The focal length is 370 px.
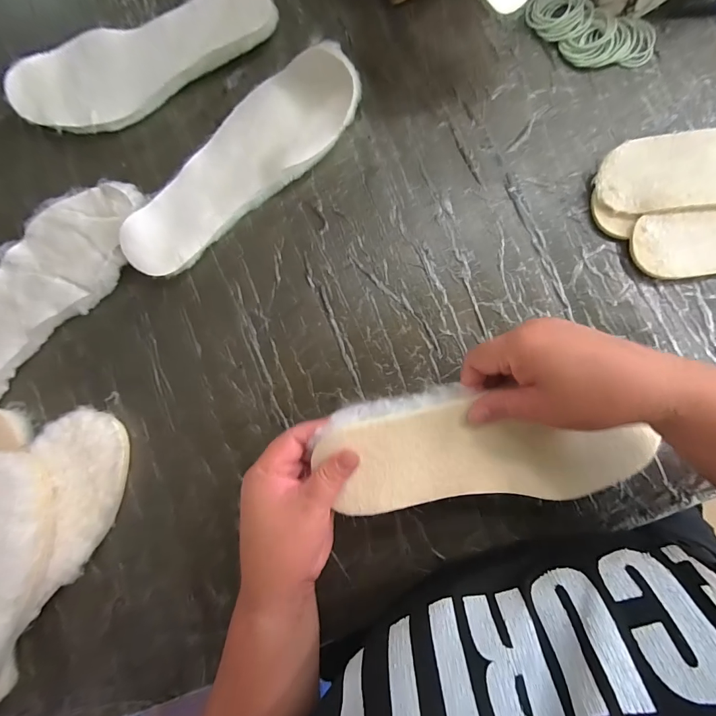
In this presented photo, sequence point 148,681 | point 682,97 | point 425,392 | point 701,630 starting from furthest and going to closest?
point 148,681
point 682,97
point 425,392
point 701,630

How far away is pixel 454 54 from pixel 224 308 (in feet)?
1.090

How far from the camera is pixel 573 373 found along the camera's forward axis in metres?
0.210

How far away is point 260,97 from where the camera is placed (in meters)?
0.366

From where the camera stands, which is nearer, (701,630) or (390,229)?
(701,630)

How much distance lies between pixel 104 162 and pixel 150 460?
12.22 inches

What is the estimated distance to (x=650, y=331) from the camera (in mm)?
308

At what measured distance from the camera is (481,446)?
0.264 m

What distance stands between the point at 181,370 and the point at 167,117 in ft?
0.855

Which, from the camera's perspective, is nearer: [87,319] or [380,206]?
[380,206]

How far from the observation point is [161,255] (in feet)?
1.197

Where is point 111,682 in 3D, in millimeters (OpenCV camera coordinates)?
(-230, 305, 363)

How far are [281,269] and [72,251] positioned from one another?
0.681 ft

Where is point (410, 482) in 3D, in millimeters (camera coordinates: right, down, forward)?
(39, 89, 265)

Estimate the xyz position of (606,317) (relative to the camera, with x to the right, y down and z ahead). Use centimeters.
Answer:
(22.2, -3.6, 31.6)

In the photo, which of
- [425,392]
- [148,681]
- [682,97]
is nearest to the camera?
[425,392]

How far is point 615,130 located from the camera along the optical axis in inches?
12.87

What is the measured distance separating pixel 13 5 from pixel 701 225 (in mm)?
727

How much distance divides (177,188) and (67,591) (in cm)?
39.5

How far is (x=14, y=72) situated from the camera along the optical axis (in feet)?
1.288

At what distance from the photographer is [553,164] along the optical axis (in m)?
0.335

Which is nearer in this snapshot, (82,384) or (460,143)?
(460,143)

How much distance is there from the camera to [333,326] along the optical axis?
35.9 cm
